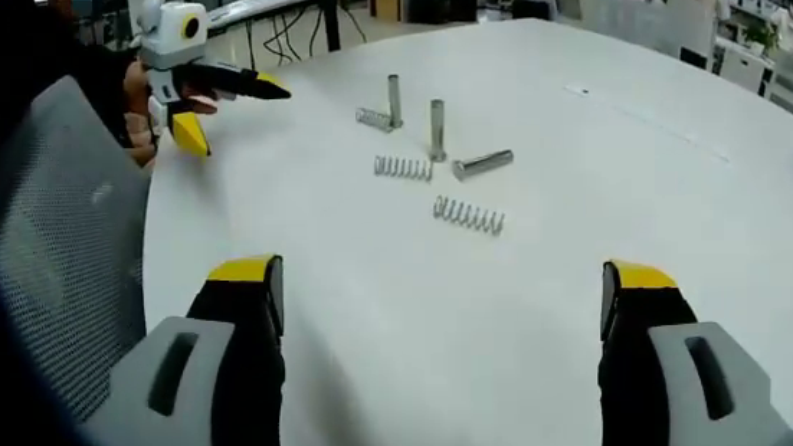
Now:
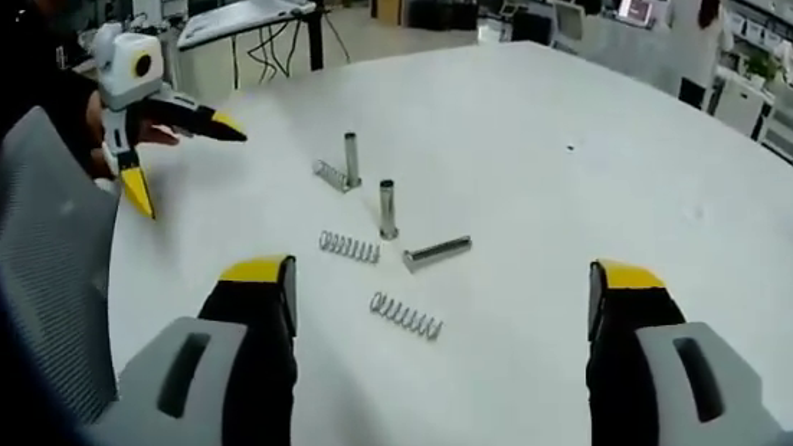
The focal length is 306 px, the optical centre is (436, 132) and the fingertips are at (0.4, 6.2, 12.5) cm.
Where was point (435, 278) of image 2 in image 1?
[487, 184]
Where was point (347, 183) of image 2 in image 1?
[390, 124]
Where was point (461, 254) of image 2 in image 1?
[504, 165]
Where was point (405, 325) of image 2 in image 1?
[469, 223]
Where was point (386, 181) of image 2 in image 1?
[436, 101]
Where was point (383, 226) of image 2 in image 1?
[433, 151]
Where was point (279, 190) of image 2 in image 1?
[326, 136]
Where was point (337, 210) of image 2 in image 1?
[385, 144]
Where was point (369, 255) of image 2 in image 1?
[423, 172]
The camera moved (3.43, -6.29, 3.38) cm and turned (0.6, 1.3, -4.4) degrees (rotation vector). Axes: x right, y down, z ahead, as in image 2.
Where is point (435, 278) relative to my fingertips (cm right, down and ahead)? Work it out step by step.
Same point in image 1: (487, 184)
Lens distortion: too large to triangulate
Estimated depth ~ 21.9 cm
Right of the camera ~ -0.1 cm
Down from the camera ~ 11.4 cm
From the fingertips = (right, down, depth) - fingertips = (-0.1, 11.4, 21.9) - (0.4, 6.2, 12.5) = (-0.5, 5.2, 9.4) cm
Would the fingertips close on that exact spot? no
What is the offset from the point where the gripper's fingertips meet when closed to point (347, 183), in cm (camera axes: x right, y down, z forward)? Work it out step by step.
Same point in image 1: (390, 124)
Lens distortion: small
With the camera's turn undone = (390, 124) rotated by (-0.6, -1.3, 4.4) degrees = (384, 123)
Shift in y = 123 - 183 = -60 px
Pixels from centre = 123 - 132 = -9 px
Depth = (focal length * move down - pixels from centre * move ahead) / shift = (306 * (-6.29) - (-9) * 3.38) / (-60) = (-1924.74 - (-30.42)) / (-60) = -1894.32 / (-60) = 31.6 cm
Right of the camera ~ -9.6 cm
Down from the camera ~ 5.5 cm
From the fingertips = (right, down, depth) - fingertips = (-9.6, 5.5, 31.6) - (0.4, 6.2, 12.5) = (-10.0, -0.7, 19.1) cm
Would the fingertips close on that exact spot? no
